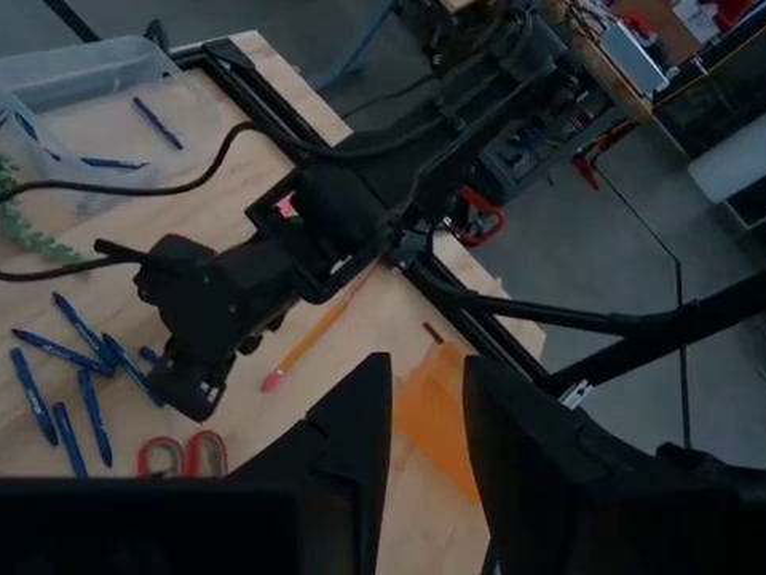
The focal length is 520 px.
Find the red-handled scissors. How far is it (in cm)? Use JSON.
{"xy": [201, 460], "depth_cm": 47.9}
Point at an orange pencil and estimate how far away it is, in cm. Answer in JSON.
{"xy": [311, 341], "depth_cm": 63.1}
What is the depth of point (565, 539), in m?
0.061
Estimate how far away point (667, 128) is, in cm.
586.8
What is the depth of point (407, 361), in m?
0.719
